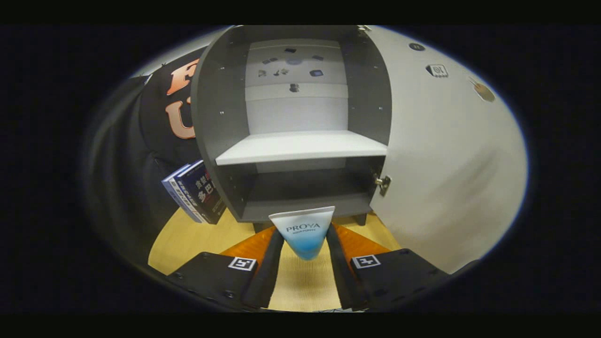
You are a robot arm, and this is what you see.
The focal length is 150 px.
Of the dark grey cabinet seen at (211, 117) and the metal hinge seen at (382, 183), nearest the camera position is the dark grey cabinet.
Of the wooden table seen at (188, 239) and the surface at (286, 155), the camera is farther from the wooden table seen at (188, 239).
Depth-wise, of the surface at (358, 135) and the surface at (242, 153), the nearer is the surface at (242, 153).
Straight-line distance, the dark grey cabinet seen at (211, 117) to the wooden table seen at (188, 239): 50.3 cm.
